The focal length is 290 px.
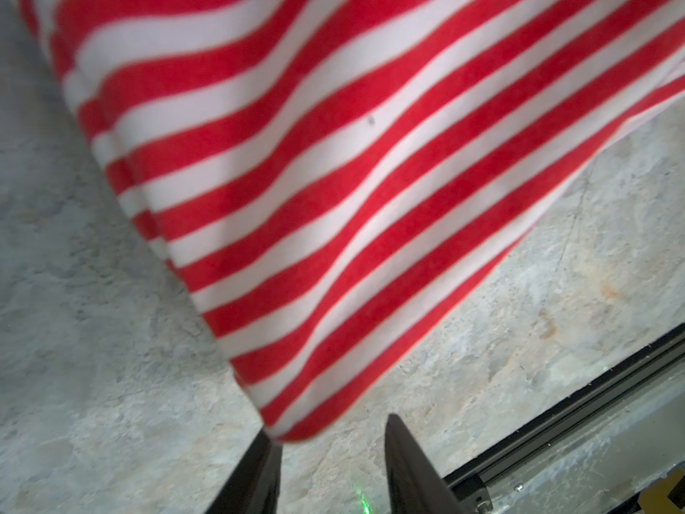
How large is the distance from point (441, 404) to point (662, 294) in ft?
0.572

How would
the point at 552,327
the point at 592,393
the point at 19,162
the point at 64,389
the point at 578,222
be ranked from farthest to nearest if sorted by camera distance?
the point at 592,393, the point at 552,327, the point at 578,222, the point at 64,389, the point at 19,162

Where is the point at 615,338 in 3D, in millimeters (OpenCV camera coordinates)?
(198, 55, 214)

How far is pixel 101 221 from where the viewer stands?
75mm

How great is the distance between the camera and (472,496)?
0.230 metres

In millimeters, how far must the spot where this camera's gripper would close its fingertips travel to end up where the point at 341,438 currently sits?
75

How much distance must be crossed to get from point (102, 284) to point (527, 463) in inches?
13.44

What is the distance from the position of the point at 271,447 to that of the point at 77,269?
7.1cm

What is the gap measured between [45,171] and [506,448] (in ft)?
1.020

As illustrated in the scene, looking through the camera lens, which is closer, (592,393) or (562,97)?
(562,97)

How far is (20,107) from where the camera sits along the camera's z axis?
2.40 inches

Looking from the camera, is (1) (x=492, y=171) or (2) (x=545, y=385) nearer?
(1) (x=492, y=171)

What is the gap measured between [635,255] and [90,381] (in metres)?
0.269

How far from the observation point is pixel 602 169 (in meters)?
0.131

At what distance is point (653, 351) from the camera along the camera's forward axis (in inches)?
9.59

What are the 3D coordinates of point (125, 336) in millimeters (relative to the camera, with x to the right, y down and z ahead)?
(-70, 24, 91)

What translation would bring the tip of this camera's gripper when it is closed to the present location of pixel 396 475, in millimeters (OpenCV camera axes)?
(19, 4, -14)

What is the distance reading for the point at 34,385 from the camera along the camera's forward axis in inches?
3.45

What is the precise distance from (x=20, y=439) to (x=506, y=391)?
24.5 cm

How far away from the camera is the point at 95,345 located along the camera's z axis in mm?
89

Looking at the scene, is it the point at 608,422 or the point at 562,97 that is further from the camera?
the point at 608,422

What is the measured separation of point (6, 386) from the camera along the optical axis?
3.34 inches

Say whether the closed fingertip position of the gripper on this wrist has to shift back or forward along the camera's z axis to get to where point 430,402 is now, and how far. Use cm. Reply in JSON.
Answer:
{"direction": "forward", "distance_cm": 7.7}

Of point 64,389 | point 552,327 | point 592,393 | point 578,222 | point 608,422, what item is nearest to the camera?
point 64,389

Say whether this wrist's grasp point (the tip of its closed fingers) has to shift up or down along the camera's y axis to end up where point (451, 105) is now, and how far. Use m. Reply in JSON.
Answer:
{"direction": "up", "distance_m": 0.087}

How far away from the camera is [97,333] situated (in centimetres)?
8.7

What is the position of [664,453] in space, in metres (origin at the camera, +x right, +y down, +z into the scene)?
(0.474, 0.271, 0.433)
